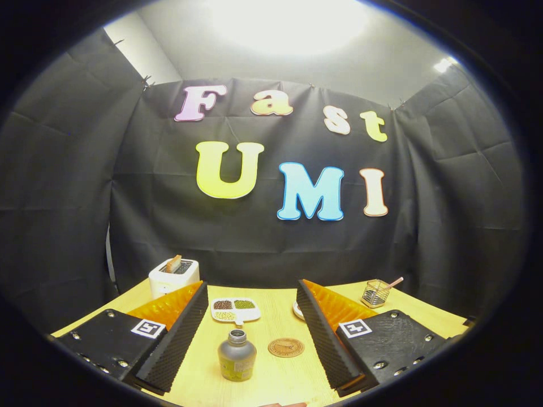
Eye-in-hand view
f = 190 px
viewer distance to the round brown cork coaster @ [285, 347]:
321mm.
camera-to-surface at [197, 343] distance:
308mm.
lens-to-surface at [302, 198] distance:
841mm.
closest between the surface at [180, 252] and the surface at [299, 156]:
The surface at [180, 252].
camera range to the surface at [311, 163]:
874mm.
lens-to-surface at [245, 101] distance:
871mm.
